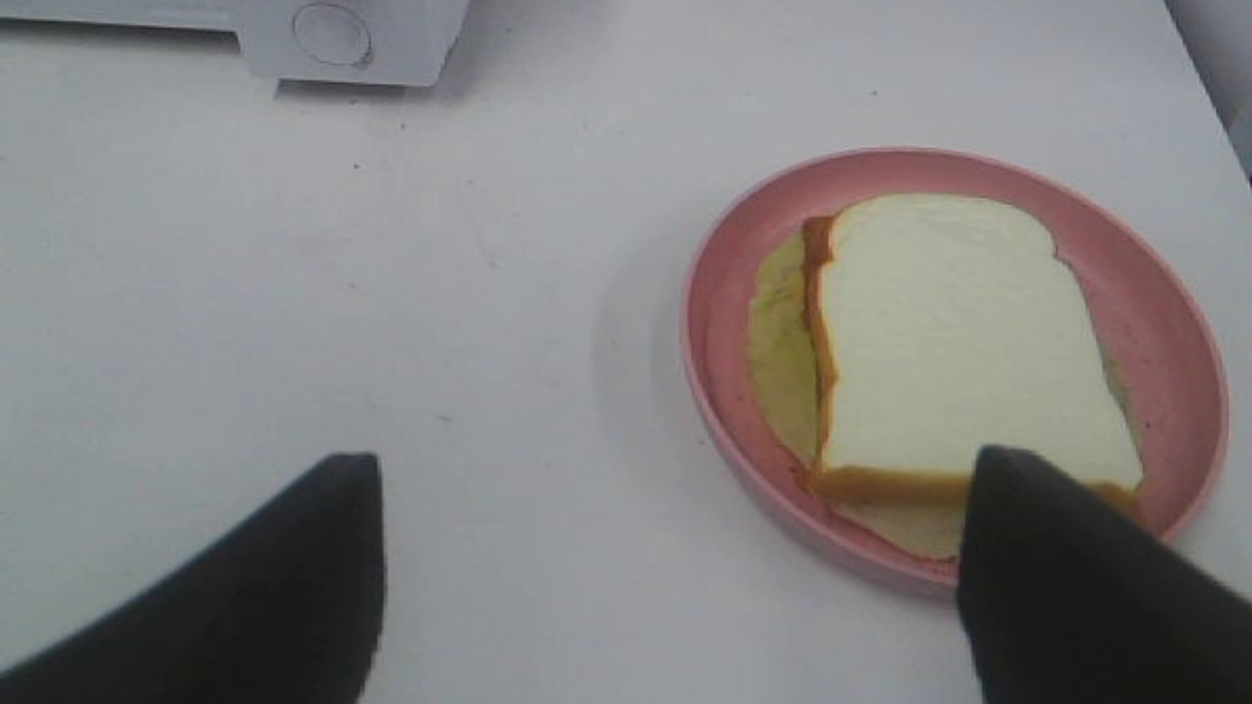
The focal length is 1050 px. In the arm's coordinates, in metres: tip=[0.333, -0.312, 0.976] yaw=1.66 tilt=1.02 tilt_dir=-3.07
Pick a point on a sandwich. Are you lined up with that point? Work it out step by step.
Sandwich: pixel (949, 359)
Spot straight below the gripper: below the picture
Offset right in the picture ≈ 0.111 m
Offset up in the picture ≈ 0.150 m
Picture right, in the arm's axes = (cos(yaw), sin(yaw)) = (cos(1.66), sin(1.66)) = (-0.089, 0.996)
Picture up, in the arm's axes = (-sin(yaw), cos(yaw)) = (-0.996, -0.089)
Move = offset right × picture right + offset up × picture up = 0.111 × (-0.089, 0.996) + 0.150 × (-0.996, -0.089) = (-0.159, 0.097) m
New position = tip + move = (0.333, -0.312) + (-0.159, 0.097) = (0.174, -0.215) m
Length of the move = √((-0.159)² + 0.097²) = 0.186 m
Lined up (within 0.02 m)? 0.186 ≥ 0.02, so no
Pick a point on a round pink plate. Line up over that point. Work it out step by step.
Round pink plate: pixel (728, 239)
Spot straight below the gripper: below the picture
Offset right in the picture ≈ 0.036 m
Offset up in the picture ≈ 0.227 m
Picture right, in the arm's axes = (cos(yaw), sin(yaw)) = (cos(1.66), sin(1.66)) = (-0.089, 0.996)
Picture up, in the arm's axes = (-sin(yaw), cos(yaw)) = (-0.996, -0.089)
Move = offset right × picture right + offset up × picture up = 0.036 × (-0.089, 0.996) + 0.227 × (-0.996, -0.089) = (-0.229, 0.016) m
New position = tip + move = (0.333, -0.312) + (-0.229, 0.016) = (0.104, -0.296) m
Length of the move = √((-0.229)² + 0.016²) = 0.230 m
Lined up before the move (within 0.02 m)? 0.230 ≥ 0.02, so no
